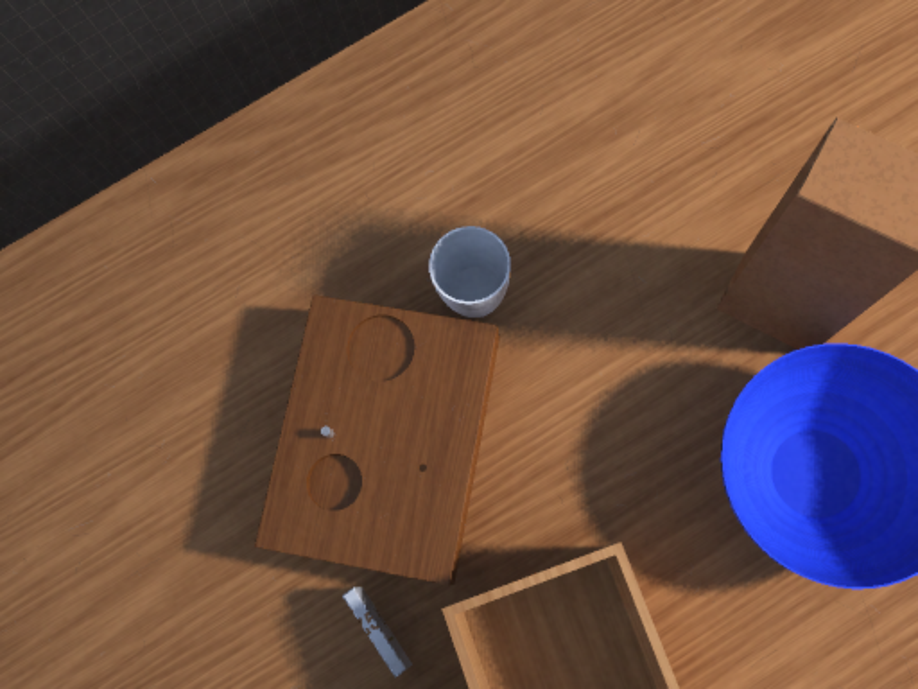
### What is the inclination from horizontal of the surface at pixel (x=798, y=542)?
45 degrees

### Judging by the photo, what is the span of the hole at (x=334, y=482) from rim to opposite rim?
1.3 inches

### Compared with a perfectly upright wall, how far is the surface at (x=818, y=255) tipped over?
0 degrees

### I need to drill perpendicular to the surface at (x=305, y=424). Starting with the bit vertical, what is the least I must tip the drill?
0 degrees

